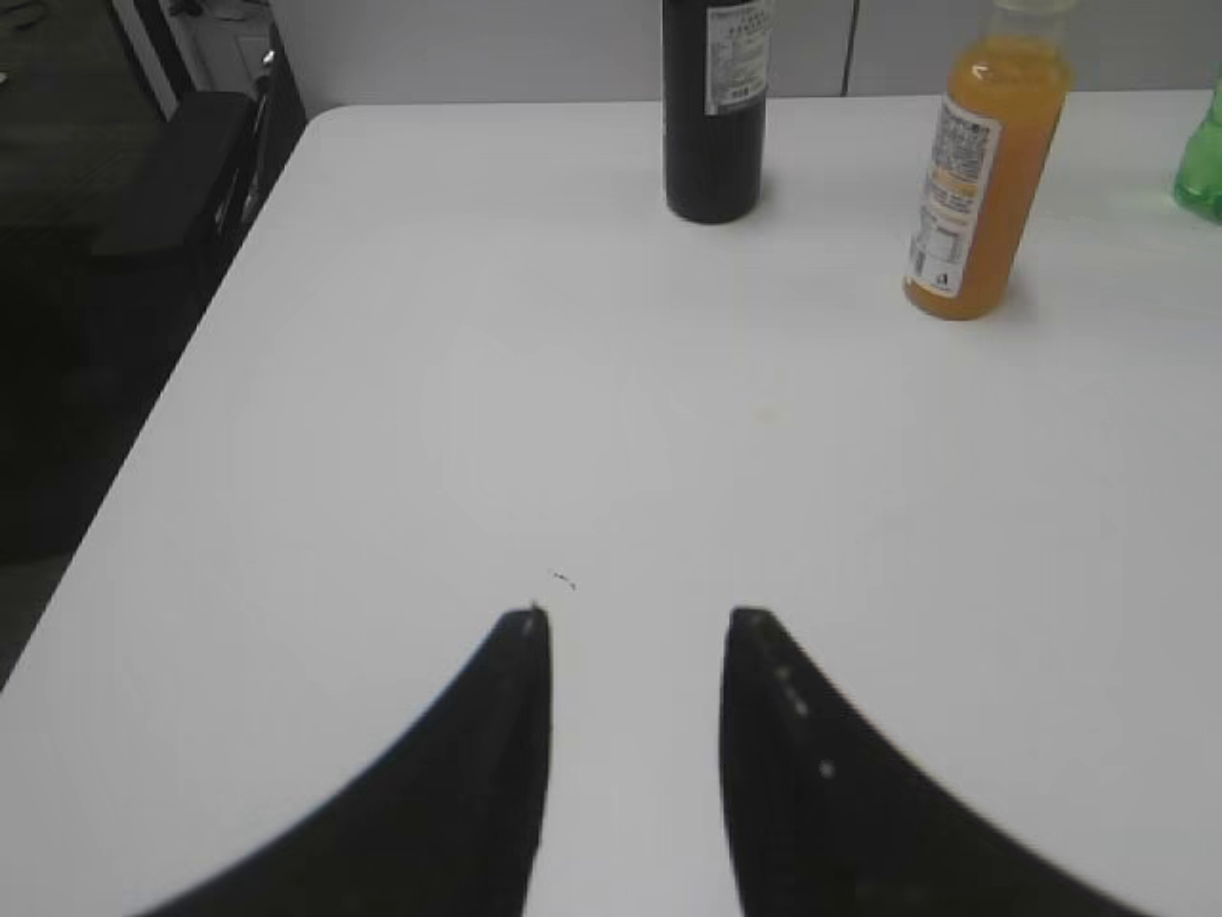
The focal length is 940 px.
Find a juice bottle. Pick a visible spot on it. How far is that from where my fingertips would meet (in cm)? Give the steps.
Where the fingertips would meet: at (633, 682), depth ≈ 12.0 cm
Juice bottle: at (1003, 104), depth ≈ 41.3 cm
Forward = object depth − fingertip depth = 41.3 − 12.0 = 29.3 cm
Right of the fingertips ≈ 16.7 cm
Down from the fingertips ≈ -17.4 cm
Straight-line distance = √(forward² + right² + down²) = √(29.3² + 16.7² + (-17.4)²) = 37.9 cm
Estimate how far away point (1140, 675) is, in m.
0.365
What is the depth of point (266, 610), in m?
0.408
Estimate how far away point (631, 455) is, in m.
0.456
